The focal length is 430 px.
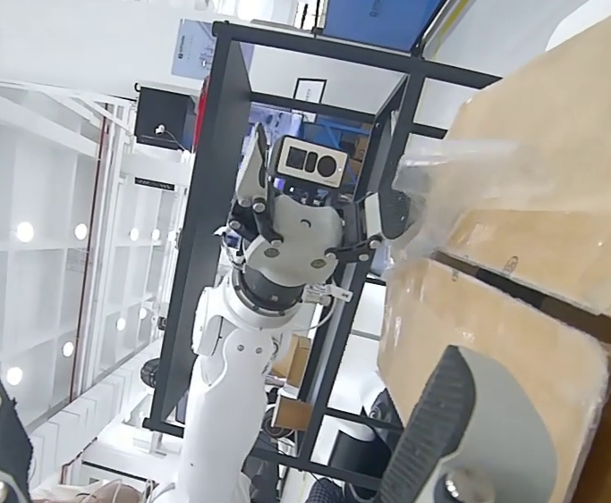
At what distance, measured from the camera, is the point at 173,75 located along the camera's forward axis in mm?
3694

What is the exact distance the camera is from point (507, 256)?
0.728 ft

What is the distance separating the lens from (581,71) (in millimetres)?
228

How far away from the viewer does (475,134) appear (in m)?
0.347

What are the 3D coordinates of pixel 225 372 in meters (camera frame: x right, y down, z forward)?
(-0.085, 0.129, 0.437)

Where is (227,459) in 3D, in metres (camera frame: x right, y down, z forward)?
(-0.091, 0.248, 0.474)

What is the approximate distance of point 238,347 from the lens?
432mm

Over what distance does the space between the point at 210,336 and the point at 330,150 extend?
0.214 meters

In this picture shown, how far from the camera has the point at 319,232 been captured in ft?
1.132

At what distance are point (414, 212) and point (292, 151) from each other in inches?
5.35

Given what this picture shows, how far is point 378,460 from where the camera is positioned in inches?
56.20

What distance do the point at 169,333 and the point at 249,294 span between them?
1.537 feet

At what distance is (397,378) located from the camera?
356 mm

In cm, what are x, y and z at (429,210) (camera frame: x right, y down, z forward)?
(8.3, -2.5, 32.0)

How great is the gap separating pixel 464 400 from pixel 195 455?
1.532ft

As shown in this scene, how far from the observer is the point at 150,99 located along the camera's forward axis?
12.287 feet
